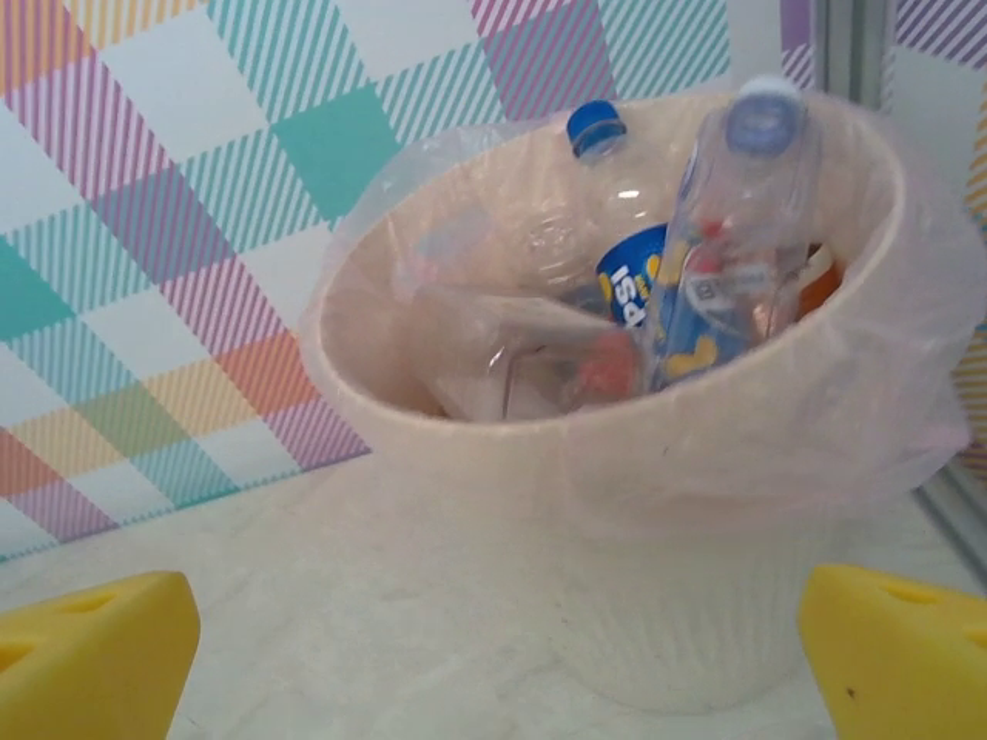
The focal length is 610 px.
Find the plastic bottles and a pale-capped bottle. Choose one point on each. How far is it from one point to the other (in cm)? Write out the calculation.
Plastic bottles: pixel (679, 309), depth ≈ 27.4 cm
Pale-capped bottle: pixel (737, 201), depth ≈ 28.7 cm
Gap in the image plane ≈ 6.2 cm
Depth gap = 28.7 − 27.4 = 1.3 cm
Straight-line distance = √(gap in the image plane² + depth gap²) = √(6.2² + 1.3²) = 6.3 cm
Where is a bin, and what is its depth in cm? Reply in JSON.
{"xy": [694, 509], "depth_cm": 19.7}
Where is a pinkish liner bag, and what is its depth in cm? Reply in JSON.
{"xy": [910, 401], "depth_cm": 17.9}
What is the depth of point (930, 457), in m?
0.20
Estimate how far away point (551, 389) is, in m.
0.25
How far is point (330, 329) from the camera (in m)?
0.29
